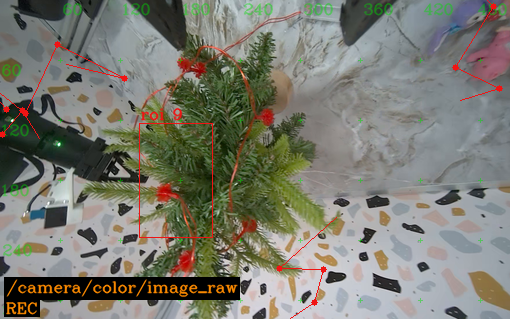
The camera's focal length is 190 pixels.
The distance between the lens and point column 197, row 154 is 24.8 centimetres.
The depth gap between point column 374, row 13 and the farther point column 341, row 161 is 43.2 centimetres.
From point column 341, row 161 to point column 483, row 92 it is 27.2 centimetres.
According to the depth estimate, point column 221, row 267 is 21.2 centimetres from the camera.
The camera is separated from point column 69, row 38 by 60.5 centimetres.
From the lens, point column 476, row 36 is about 25.8 centimetres away.
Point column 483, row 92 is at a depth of 29.6 centimetres.
